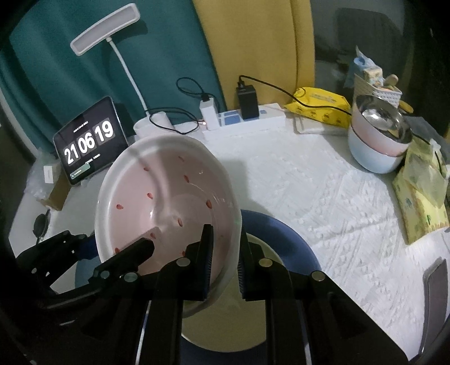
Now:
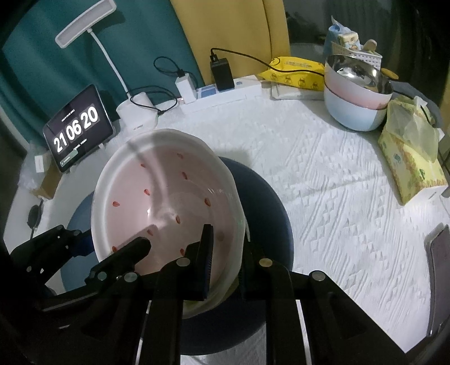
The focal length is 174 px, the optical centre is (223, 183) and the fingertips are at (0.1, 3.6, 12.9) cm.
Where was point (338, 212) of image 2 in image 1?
[353, 254]
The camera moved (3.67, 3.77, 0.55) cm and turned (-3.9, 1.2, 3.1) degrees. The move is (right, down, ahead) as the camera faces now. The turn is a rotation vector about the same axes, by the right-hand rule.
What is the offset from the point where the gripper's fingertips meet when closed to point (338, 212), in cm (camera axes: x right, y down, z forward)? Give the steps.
Same point in image 1: (353, 254)
Lens distortion: too large to triangulate
Estimated depth ≈ 16.9 cm
Right of the camera ≈ 13.5 cm
Down from the camera ≈ 3.4 cm
From the fingertips = (right, down, depth) - fingertips = (13.5, 3.4, 16.9) - (0.1, 3.6, 12.9) = (13.4, -0.2, 4.0) cm
Is that point where the fingertips would close? no
